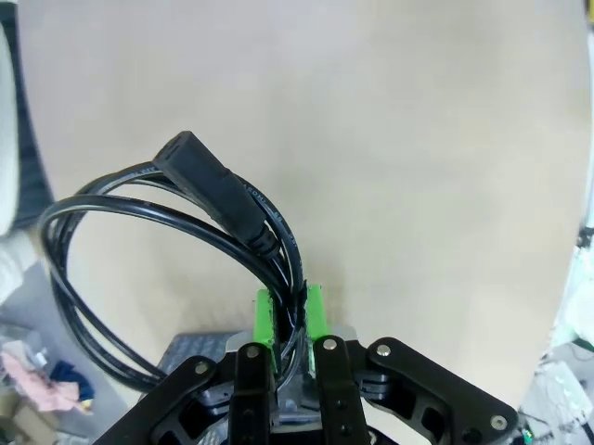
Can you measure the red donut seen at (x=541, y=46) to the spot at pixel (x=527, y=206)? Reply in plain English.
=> I can't tell, because I don't see any red donut.
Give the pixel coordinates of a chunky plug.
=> (x=200, y=167)
